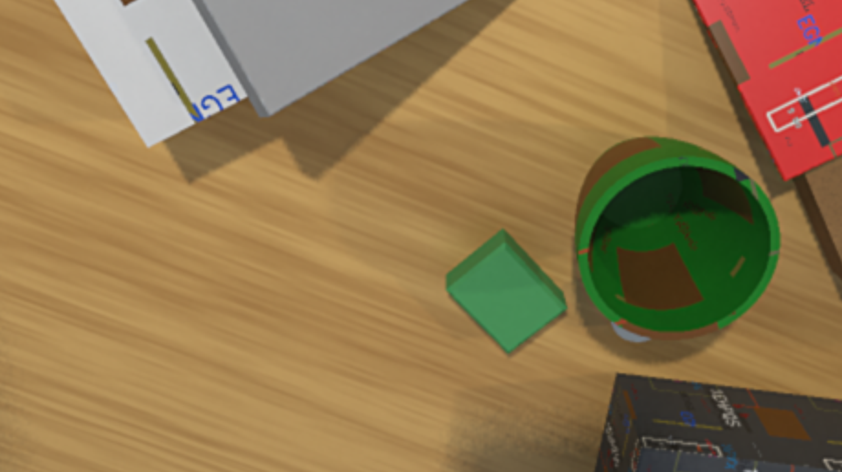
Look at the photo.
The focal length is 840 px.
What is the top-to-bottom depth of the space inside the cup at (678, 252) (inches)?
2.4 in
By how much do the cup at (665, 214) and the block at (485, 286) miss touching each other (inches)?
0.9 in
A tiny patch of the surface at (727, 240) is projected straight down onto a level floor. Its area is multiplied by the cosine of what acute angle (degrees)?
81 degrees
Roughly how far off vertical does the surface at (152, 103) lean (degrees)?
90 degrees
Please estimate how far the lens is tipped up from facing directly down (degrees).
22 degrees
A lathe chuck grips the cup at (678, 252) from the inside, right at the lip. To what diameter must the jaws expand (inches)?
2.1 in
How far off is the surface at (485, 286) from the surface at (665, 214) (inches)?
2.8 in
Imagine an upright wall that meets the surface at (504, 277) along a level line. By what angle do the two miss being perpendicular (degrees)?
0 degrees
